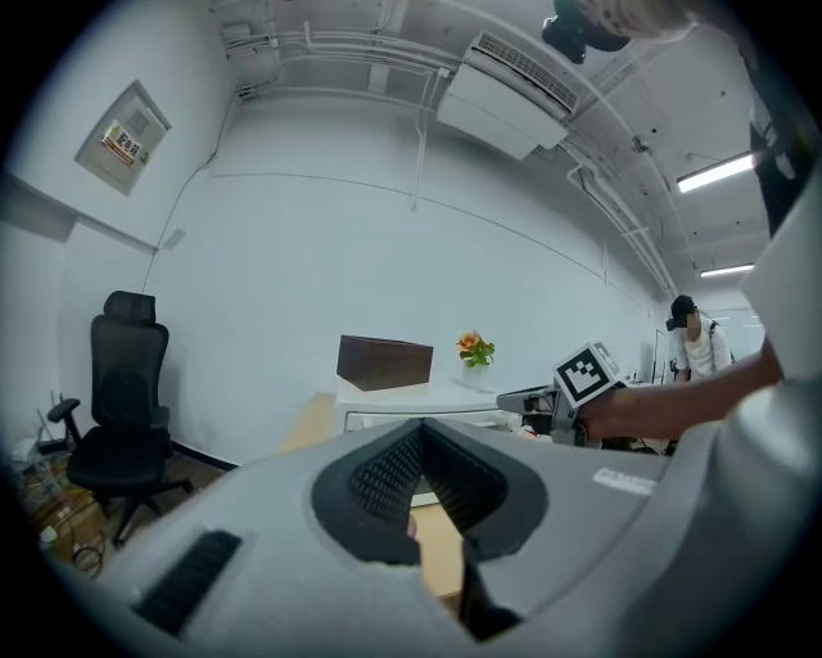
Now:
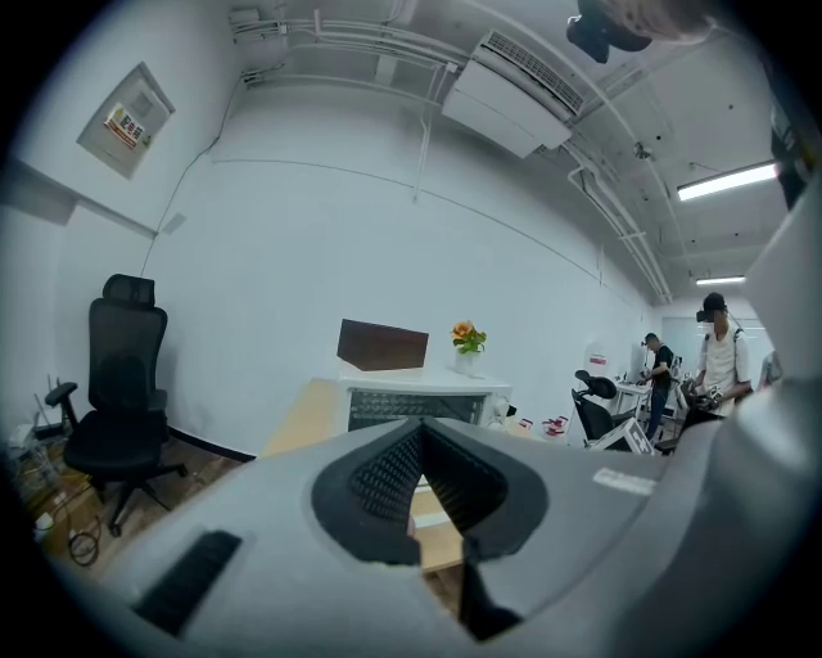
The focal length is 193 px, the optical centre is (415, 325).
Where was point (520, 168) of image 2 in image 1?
[519, 170]
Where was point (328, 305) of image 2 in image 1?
[329, 317]
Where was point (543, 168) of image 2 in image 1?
[542, 169]
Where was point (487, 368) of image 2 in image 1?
[495, 380]
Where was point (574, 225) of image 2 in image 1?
[575, 225]
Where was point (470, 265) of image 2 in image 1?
[473, 271]
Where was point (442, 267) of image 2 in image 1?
[444, 275]
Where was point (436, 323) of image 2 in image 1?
[440, 336]
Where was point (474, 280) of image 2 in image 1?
[477, 286]
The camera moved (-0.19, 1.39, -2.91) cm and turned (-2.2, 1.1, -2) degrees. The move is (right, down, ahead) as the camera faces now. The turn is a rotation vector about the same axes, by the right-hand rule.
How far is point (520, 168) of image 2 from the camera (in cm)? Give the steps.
Match in image 1: (519, 170)
Lens distortion: too large to triangulate
Depth by eye ≈ 154.8 cm
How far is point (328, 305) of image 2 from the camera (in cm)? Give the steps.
Match in image 1: (329, 317)
Lens distortion: small
With the camera's turn undone = (329, 317) rotated by (2.2, -1.1, 2) degrees = (325, 306)
Shift in x = 325 − 328 = -3 px, too small to triangulate
Depth by eye ≈ 110.6 cm
